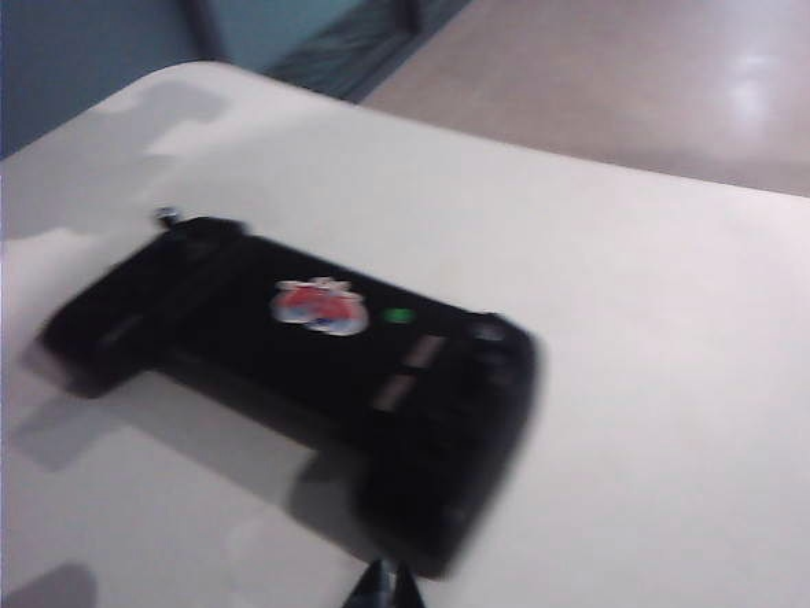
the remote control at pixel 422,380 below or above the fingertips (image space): Above.
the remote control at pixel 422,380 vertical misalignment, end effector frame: 7 cm down.
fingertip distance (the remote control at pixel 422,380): 16 cm.
